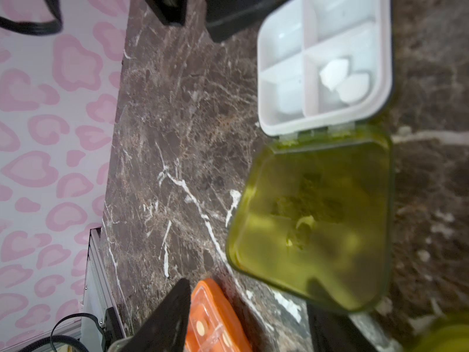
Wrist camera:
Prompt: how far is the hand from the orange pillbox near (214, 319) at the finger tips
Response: 8.1cm

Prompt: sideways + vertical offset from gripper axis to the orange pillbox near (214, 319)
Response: left 2.5cm, down 7.2cm

